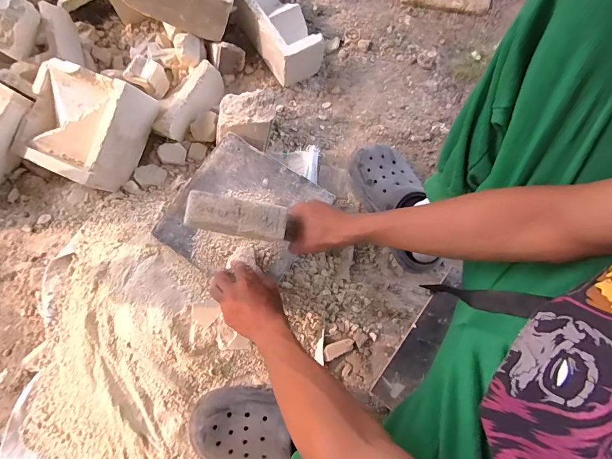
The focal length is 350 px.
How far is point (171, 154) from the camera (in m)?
0.71
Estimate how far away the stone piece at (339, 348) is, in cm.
66.0
